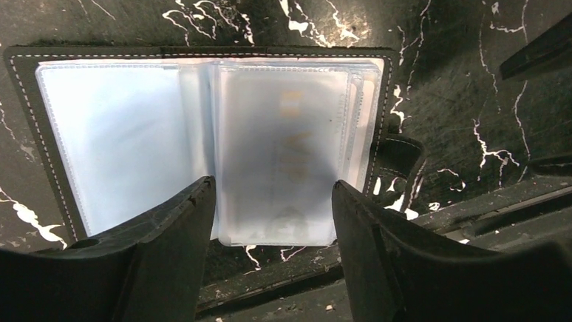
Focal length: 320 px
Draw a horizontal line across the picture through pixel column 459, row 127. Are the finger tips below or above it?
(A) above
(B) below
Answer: B
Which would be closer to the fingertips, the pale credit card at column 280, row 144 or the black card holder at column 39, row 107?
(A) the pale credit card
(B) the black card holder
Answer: A
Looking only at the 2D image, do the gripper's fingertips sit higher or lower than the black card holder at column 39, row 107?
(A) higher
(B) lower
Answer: B
